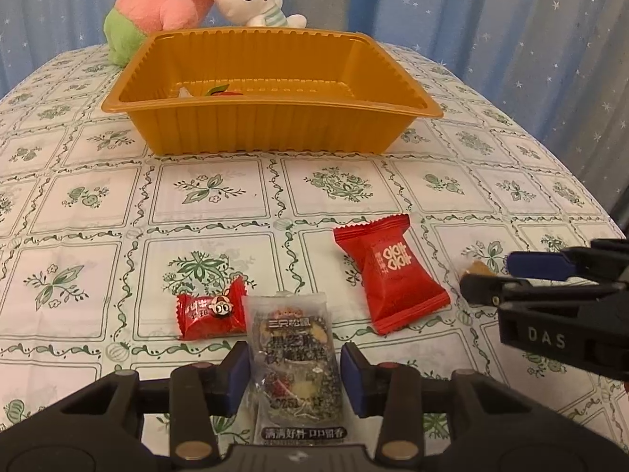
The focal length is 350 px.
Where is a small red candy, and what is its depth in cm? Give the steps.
Location: (400, 290)
Edge pixels: (371, 222), (415, 319)
Apparent size = sqrt((415 - 371)**2 + (319 - 222)**2) = 107 px
True size ~ 6.1 cm
Distance = focal length * true size / apparent size = 350 * 6.1 / 107 = 20.0 cm
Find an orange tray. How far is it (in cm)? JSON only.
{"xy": [289, 111], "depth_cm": 24.6}
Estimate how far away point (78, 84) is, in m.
0.379
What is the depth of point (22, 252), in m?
0.190
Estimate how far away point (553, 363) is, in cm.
17.8
